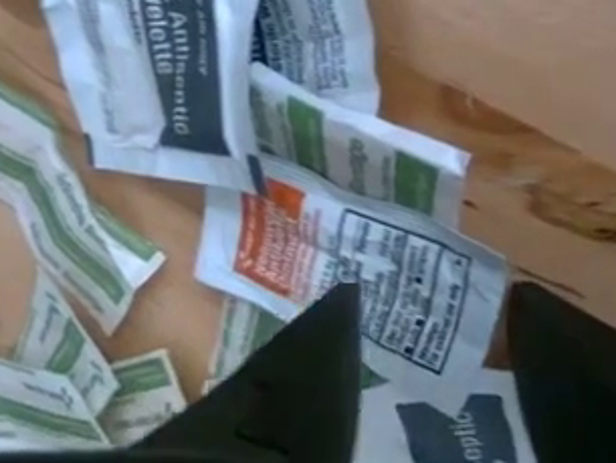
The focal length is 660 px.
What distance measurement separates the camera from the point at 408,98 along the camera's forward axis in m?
0.103

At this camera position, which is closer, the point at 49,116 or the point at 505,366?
the point at 505,366

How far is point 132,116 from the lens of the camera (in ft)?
0.432

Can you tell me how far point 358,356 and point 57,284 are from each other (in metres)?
0.102

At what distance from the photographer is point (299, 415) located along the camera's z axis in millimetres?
65

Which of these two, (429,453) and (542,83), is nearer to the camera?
(542,83)

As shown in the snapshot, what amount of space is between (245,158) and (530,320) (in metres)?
0.055

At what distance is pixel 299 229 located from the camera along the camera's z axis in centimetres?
12.0

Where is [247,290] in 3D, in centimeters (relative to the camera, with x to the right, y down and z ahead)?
(-1.2, 1.2, 13.4)

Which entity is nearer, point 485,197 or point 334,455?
point 334,455

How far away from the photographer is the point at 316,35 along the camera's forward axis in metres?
0.103

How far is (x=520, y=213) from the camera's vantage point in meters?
0.100

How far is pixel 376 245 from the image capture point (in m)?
0.113

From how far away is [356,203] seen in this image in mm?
111

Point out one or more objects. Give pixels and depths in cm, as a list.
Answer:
- white antiseptic packet (455,461): 12.0 cm

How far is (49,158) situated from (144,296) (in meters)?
0.037

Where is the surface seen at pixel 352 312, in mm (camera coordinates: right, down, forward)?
(7, 11, 94)
